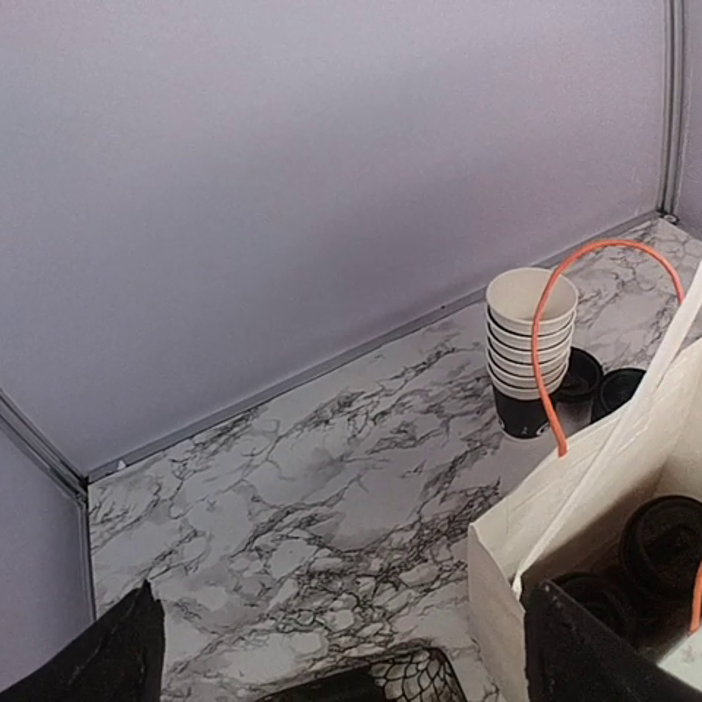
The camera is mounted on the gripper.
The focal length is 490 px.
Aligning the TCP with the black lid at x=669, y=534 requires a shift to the right.
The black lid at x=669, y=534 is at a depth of 29.4 centimetres.
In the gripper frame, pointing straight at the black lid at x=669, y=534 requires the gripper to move down.
